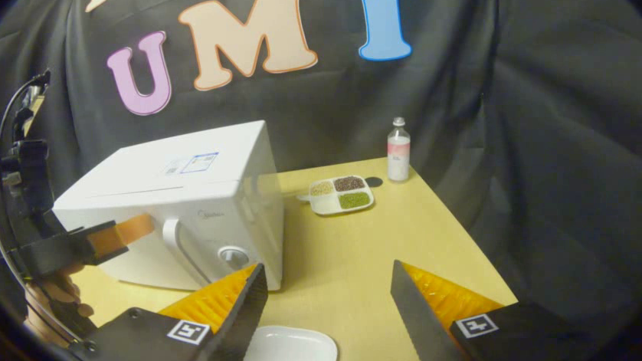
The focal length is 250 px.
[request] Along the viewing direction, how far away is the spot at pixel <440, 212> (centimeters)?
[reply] 50.0 cm
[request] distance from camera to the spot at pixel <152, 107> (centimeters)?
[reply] 61.5 cm
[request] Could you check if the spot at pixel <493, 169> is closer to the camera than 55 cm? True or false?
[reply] false
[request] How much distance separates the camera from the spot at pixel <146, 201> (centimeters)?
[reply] 26.3 cm
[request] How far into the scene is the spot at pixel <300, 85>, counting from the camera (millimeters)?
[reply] 625 mm
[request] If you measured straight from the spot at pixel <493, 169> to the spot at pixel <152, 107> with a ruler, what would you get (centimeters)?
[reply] 117.0 cm
